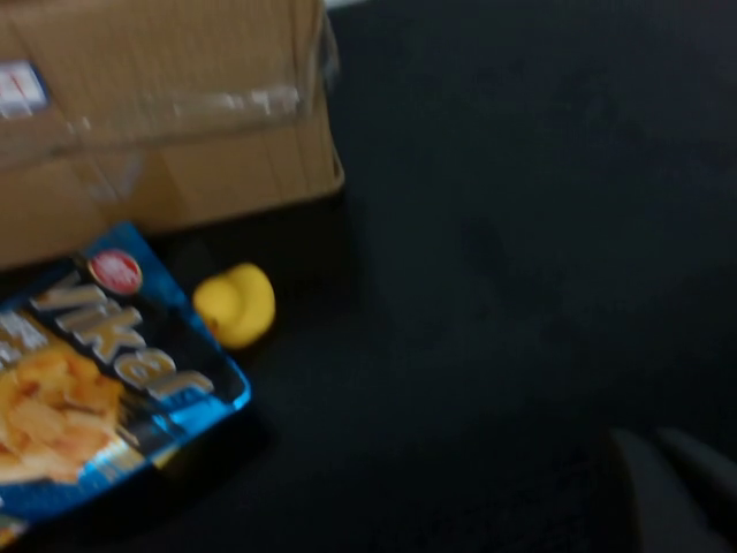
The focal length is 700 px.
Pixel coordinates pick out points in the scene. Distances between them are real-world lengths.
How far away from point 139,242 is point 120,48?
130mm

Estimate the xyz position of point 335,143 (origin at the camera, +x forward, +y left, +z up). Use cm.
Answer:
(50.6, 2.2, 10.8)

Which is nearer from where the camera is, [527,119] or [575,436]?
[575,436]

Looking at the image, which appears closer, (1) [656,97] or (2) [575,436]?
(2) [575,436]

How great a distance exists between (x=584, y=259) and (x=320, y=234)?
0.561 ft

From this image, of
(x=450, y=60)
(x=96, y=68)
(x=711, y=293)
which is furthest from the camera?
(x=450, y=60)

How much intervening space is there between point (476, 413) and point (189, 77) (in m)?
0.24

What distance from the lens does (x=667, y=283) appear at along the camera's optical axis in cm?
43.2

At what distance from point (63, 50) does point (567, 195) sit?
12.35 inches

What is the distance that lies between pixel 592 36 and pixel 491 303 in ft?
0.83

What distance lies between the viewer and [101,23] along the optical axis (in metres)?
0.31

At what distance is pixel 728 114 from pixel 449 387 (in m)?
0.29

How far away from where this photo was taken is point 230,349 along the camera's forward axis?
42.6 cm

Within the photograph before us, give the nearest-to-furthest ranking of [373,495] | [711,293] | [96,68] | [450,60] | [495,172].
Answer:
[96,68] → [373,495] → [711,293] → [495,172] → [450,60]

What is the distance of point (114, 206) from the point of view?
0.43 meters

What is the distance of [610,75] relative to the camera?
0.52 metres

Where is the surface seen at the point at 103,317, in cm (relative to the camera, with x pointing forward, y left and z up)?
(39.1, 14.6, -1.4)

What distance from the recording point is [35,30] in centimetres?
30.7

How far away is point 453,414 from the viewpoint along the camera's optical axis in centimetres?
39.7

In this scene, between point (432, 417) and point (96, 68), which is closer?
point (96, 68)

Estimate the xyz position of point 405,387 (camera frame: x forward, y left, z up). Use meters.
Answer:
(0.407, -0.023, -0.056)

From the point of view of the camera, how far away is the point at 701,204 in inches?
18.12

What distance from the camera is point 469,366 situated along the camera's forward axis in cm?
41.1
